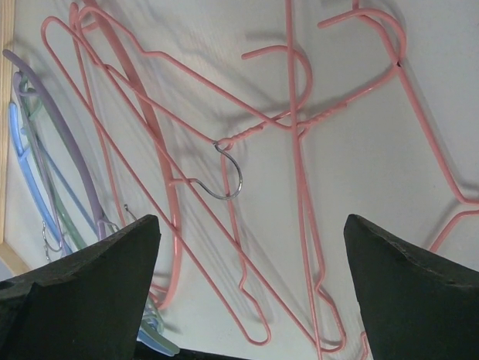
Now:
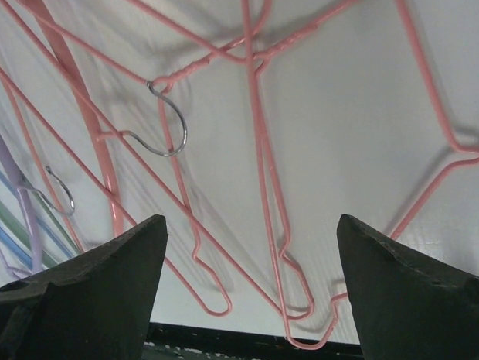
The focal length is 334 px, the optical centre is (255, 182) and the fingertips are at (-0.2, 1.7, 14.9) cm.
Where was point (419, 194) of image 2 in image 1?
[434, 238]
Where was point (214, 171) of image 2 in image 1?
[262, 213]
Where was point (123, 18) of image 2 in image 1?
[197, 94]
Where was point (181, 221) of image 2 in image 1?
[231, 255]
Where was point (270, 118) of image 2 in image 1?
[310, 173]
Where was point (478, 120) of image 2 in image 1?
out of view
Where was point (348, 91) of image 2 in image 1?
[371, 153]
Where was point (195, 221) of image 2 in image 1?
[243, 254]
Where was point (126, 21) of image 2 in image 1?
[199, 96]
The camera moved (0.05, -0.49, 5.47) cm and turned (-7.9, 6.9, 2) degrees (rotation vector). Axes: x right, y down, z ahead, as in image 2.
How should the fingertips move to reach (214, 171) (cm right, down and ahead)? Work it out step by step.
Match in image 1: (262, 213)
Lens distortion: small
Without the rotation = (262, 213) rotated by (7.9, -6.9, -2) degrees = (222, 167)
Disparity in x = 222 − 214 = 8 px, too small to triangulate
Depth ≈ 26.3 cm
Right of the camera = (x − centre x) × depth ÷ focal length = (214 − 255) × 26.3 ÷ 334 = -3.2 cm
Down from the camera = (y − centre y) × depth ÷ focal length = (171 − 182) × 26.3 ÷ 334 = -0.9 cm
Offset = (right, down, depth) − fingertips = (-3.2, -0.9, 26.3) − (-0.2, 1.7, 14.9) = (-3.0, -2.6, 11.4) cm
Between the fingers? no
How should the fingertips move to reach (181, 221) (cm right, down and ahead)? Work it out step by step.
Match in image 1: (231, 255)
Lens distortion: small
Without the rotation = (231, 255) rotated by (7.9, -6.9, -2) degrees = (193, 210)
Disparity in x = 193 − 181 = 12 px
Pixels from centre = 193 − 255 = -62 px
Depth = (focal length × move right − pixels from centre × move ahead) ÷ disparity = (334 × 0.05 − (-62) × 5.47) ÷ 12 = (16.7 − (-339.14)) ÷ 12 = 355.84 ÷ 12 = 29.7 cm
Right of the camera = (x − centre x) × depth ÷ focal length = (181 − 255) × 29.7 ÷ 334 = -6.6 cm
Down from the camera = (y − centre y) × depth ÷ focal length = (221 − 182) × 29.7 ÷ 334 = 3.5 cm
Offset = (right, down, depth) − fingertips = (-6.6, 3.5, 29.7) − (-0.2, 1.7, 14.9) = (-6.4, 1.8, 14.8) cm
Between the fingers? no
